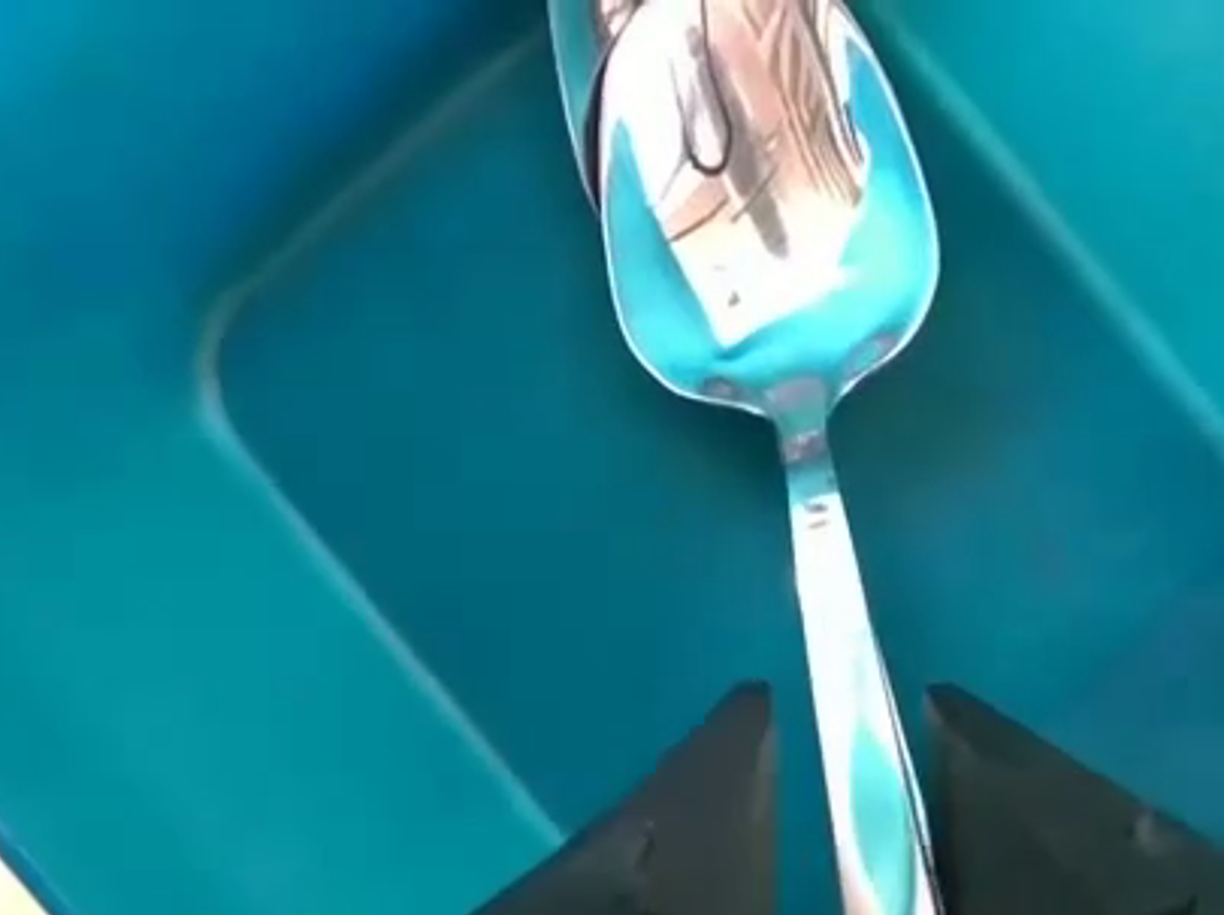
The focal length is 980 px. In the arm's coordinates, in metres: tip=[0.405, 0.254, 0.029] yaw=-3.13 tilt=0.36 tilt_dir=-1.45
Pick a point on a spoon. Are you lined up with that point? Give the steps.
Spoon: pixel (769, 209)
Spot straight below the gripper: (850, 719)
Offset right in the picture ≈ -0.009 m
Offset up in the picture ≈ 0.056 m
Picture right, in the arm's axes = (cos(yaw), sin(yaw)) = (cos(-3.13), sin(-3.13)) = (-1.000, -0.012)
Picture up, in the arm's axes = (-sin(yaw), cos(yaw)) = (0.012, -1.000)
Move = offset right × picture right + offset up × picture up = -0.009 × (-1.000, -0.012) + 0.056 × (0.012, -1.000) = (0.010, -0.056) m
Target = tip + move = (0.405, 0.254) + (0.010, -0.056) = (0.415, 0.198) m
Length of the move = √(0.010² + (-0.056)²) = 0.057 m
Lined up (within 0.02 m)? 0.057 ≥ 0.02, so no
